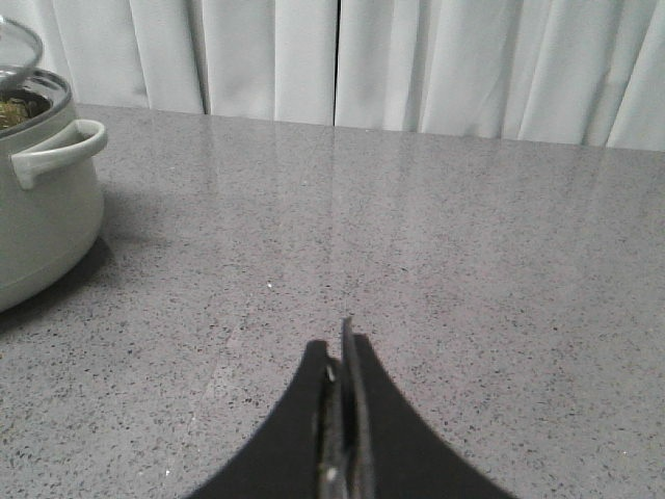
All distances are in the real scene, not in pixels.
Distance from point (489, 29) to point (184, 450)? 0.605 m
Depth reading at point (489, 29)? 0.658 m
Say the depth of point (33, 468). 0.275 m
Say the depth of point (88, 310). 0.386 m
